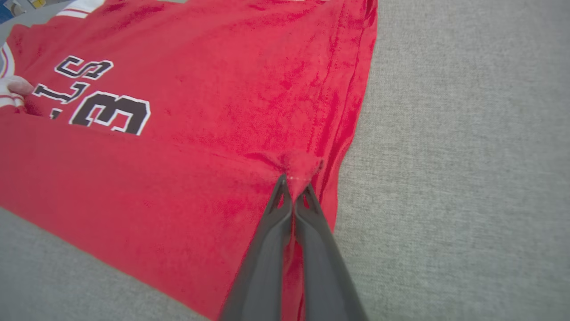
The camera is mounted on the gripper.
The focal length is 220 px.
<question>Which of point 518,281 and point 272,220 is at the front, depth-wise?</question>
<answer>point 272,220</answer>
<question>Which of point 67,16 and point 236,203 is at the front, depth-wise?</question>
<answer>point 236,203</answer>
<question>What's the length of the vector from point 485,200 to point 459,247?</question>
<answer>2.9 cm</answer>
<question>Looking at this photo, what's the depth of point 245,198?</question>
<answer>12.7 cm</answer>
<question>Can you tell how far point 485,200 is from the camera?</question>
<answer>11.0 cm</answer>
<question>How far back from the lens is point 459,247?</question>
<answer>10.5 cm</answer>
